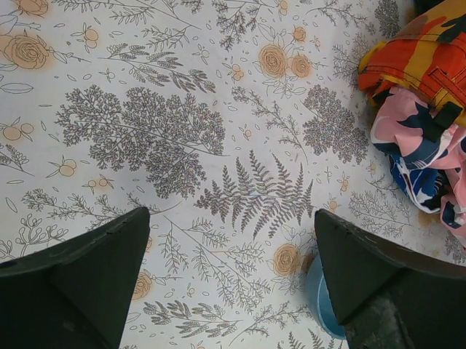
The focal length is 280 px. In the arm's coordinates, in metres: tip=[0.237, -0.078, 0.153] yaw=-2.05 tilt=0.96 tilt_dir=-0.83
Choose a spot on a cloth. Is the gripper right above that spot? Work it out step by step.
Cloth: pixel (440, 183)
Where the gripper would land: (165, 197)
Error right in the picture ≈ 0.372 m
Error up in the picture ≈ 0.017 m
Picture right, in the arm's axes = (cos(yaw), sin(yaw)) = (cos(-2.05), sin(-2.05)) = (-0.461, -0.887)
Picture up, in the arm's axes = (-sin(yaw), cos(yaw)) = (0.887, -0.461)
Move = error right × picture right + error up × picture up = 0.372 × (-0.461, -0.887) + 0.017 × (0.887, -0.461) = (-0.156, -0.338) m
Target = tip + move = (0.237, -0.078) + (-0.156, -0.338) = (0.081, -0.416) m
Distance to move = √((-0.156)² + (-0.338)²) = 0.372 m
Lined up (within 0.02 m)? 0.372 ≥ 0.02, so no
